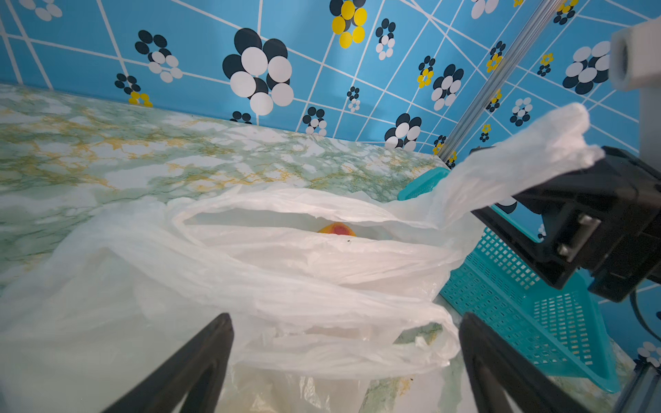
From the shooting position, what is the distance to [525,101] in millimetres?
724

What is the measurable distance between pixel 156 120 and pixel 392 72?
0.570 metres

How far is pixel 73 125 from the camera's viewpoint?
363 mm

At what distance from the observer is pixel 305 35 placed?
52.0 cm

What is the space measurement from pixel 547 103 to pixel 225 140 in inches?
34.45

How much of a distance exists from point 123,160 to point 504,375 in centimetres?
49.2

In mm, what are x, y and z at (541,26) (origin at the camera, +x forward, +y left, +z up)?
(683, -580, 455)

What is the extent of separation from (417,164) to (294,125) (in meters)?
0.413

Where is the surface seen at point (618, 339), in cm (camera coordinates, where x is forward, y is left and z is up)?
(54.1, -63.7, -32.6)

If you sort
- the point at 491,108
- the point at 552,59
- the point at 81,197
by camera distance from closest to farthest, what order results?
the point at 81,197, the point at 552,59, the point at 491,108

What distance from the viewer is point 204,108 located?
0.536 meters

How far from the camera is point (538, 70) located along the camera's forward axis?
69.6 centimetres

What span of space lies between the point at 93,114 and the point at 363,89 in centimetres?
56.9

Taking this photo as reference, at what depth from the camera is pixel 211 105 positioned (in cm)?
53.8

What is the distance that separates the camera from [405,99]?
0.728 meters

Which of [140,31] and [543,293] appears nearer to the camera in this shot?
[140,31]

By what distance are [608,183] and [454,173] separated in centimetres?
7.6

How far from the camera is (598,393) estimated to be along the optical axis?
38.9 cm

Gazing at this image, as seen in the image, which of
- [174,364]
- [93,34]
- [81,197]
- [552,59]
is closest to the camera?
[174,364]

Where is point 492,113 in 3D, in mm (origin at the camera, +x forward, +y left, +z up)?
(806, -511, 254)

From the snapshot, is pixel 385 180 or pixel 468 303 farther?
pixel 385 180

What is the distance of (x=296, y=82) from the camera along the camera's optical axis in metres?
0.575

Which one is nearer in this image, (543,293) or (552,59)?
(543,293)
